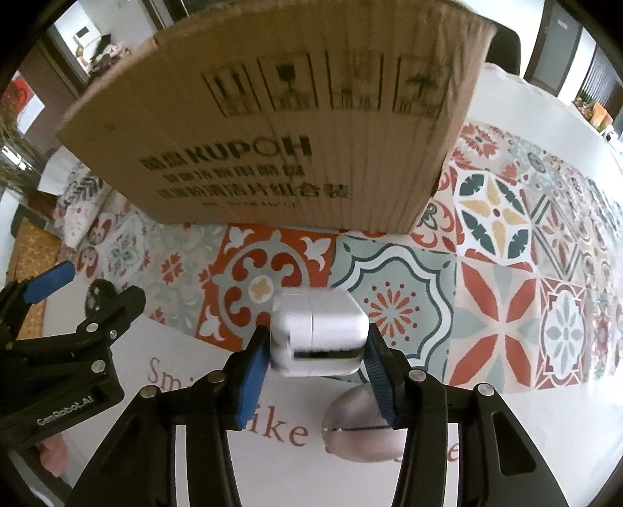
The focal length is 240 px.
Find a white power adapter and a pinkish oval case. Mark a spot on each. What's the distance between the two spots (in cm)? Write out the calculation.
White power adapter: pixel (319, 332), depth ≈ 10.0 cm
Pinkish oval case: pixel (362, 425), depth ≈ 10.8 cm
Difference in the image plane ≈ 6.2 cm
Depth difference = 10.8 − 10.0 = 0.8 cm
Straight-line distance = √(difference in the image plane² + depth difference²) = √(6.2² + 0.8²) = 6.3 cm
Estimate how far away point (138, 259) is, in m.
0.198
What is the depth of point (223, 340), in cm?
16.2
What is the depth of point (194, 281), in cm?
18.0
